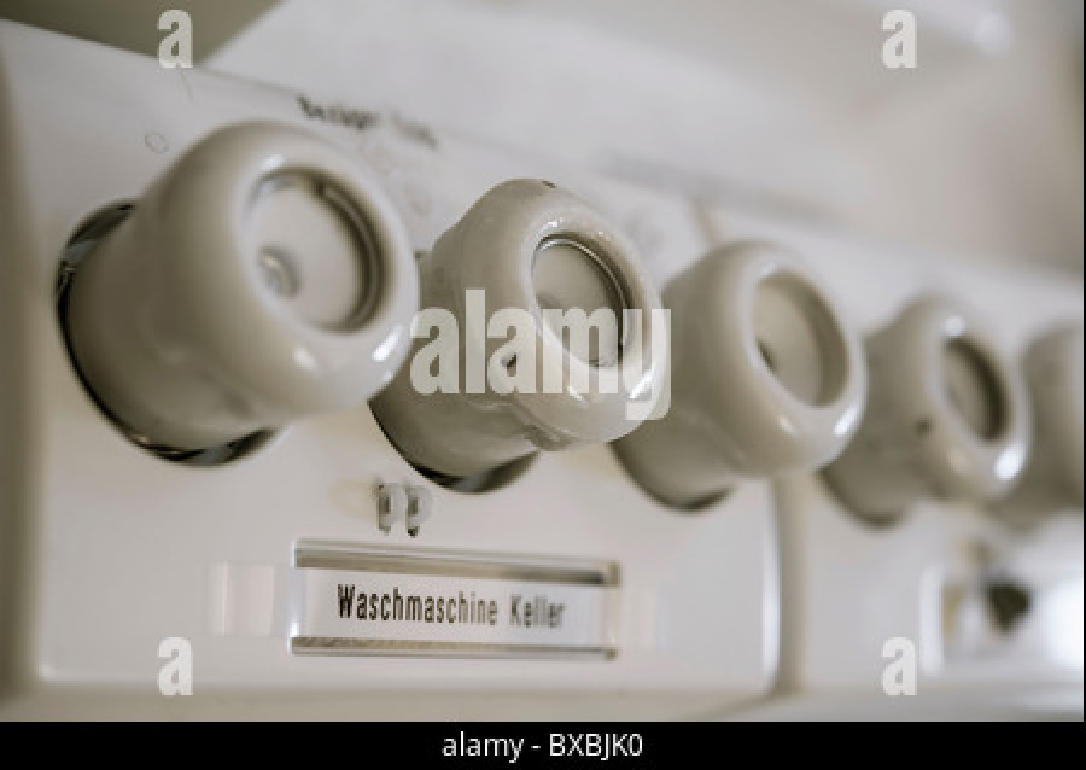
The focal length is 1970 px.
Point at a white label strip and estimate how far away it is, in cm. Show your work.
Pixel: (447, 614)
Edges: (295, 609), (611, 621)
Span in pixels = √((611 - 295)² + (621 - 609)²) = 316 px
True span ≈ 4.8 cm
Depth = focal length · true span / span in pixels = 1970 · 4.8 / 316 = 29.9 cm
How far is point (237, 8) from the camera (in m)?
0.319
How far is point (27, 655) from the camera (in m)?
0.264
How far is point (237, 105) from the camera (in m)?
0.307
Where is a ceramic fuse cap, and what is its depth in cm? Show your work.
Pixel: (244, 293)
Edges: (88, 385), (392, 208)
Span in pixels = √((392 - 88)² + (385 - 208)²) = 352 px
True span ≈ 4.7 cm
Depth = focal length · true span / span in pixels = 1970 · 4.7 / 352 = 26.3 cm
